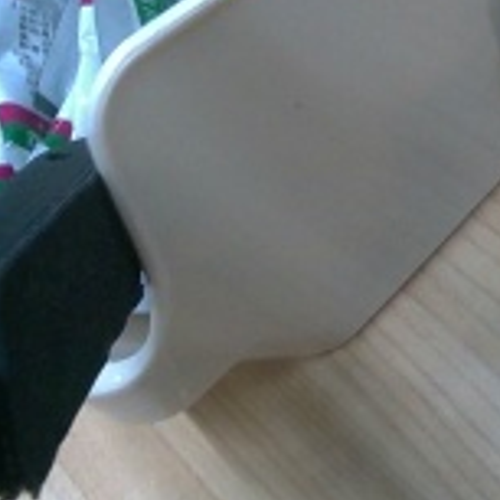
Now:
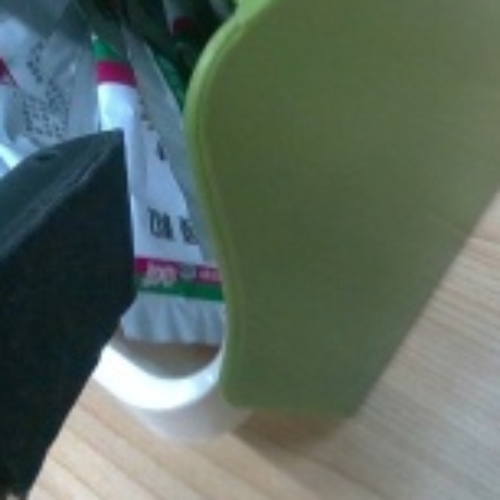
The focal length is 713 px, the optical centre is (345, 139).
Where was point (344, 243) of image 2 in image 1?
out of view
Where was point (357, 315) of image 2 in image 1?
out of view
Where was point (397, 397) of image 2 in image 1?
out of view
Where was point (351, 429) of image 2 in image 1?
out of view
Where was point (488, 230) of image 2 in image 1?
out of view
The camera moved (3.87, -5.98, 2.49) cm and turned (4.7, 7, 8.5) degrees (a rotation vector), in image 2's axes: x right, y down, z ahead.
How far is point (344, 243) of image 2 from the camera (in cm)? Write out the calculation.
Same point in image 1: out of view, so can't triangulate
Depth ≈ 14.2 cm
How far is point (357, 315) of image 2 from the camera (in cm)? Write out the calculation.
Same point in image 1: out of view, so can't triangulate
Depth ≈ 16.2 cm
